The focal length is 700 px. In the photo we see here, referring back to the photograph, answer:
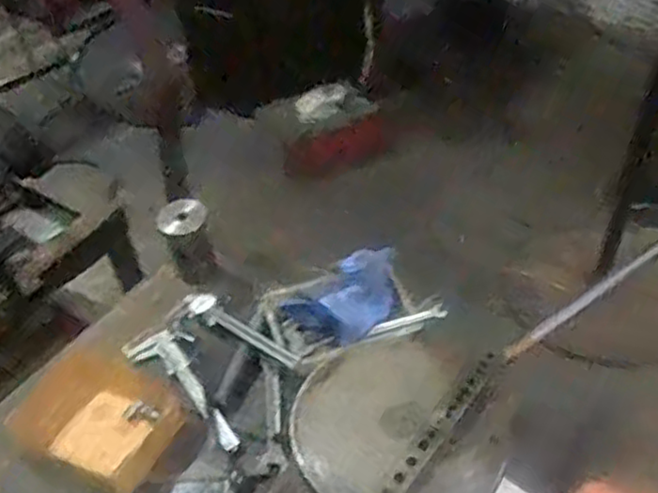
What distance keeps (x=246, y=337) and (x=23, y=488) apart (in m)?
0.302

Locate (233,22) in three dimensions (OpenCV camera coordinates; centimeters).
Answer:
(-31.0, -72.9, 224.4)

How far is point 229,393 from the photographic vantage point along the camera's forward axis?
2.706 feet

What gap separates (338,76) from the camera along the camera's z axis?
7.416ft

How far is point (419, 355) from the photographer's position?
2.250 ft

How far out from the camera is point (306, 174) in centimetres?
238.1

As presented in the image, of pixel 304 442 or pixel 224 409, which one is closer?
pixel 304 442

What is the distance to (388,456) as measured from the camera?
593 mm

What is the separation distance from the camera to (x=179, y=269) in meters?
0.965

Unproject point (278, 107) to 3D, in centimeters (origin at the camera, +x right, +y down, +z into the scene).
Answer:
(-16.4, -45.3, 226.1)

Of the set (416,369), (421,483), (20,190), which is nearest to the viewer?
(421,483)

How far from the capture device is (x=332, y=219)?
7.938ft

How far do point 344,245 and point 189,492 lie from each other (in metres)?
1.800

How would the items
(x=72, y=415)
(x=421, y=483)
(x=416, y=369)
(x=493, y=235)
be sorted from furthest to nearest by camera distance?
(x=493, y=235) > (x=72, y=415) > (x=416, y=369) > (x=421, y=483)

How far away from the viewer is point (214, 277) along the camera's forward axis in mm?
959

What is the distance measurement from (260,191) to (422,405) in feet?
6.202

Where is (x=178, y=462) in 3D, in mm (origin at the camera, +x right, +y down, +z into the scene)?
(-161, 231, 741)

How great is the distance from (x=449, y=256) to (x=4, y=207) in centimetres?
145.7

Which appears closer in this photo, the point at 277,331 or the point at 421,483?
the point at 421,483

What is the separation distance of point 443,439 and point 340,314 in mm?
268

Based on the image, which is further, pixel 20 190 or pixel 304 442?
pixel 20 190

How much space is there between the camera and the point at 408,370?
0.661 m

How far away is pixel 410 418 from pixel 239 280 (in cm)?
42.3
